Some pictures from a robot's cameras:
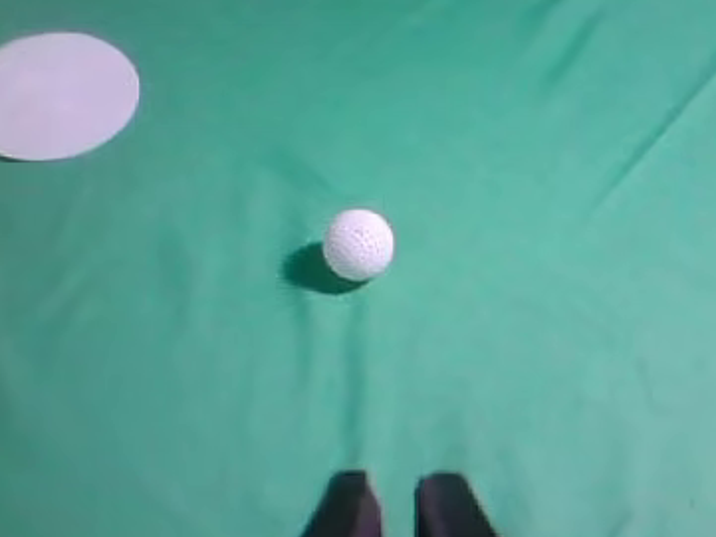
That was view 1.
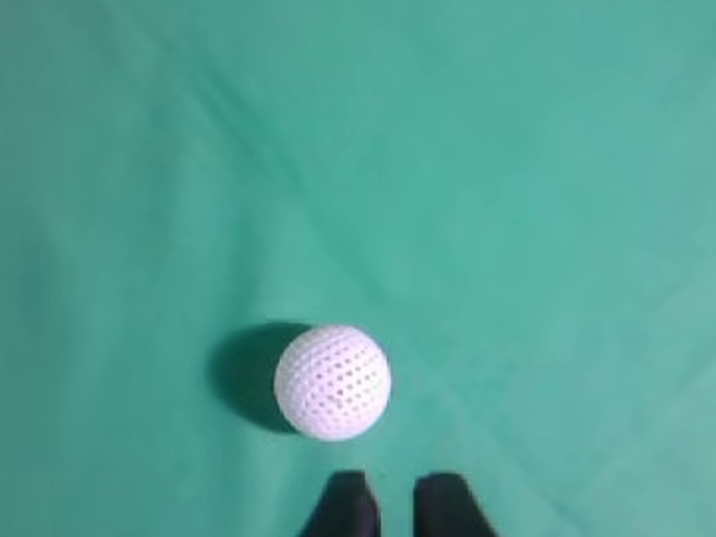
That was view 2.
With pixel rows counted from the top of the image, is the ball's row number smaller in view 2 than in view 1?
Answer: No.
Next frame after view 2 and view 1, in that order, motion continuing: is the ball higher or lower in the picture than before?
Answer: Higher.
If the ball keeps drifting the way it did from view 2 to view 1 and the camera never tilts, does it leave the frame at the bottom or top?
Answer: Top.
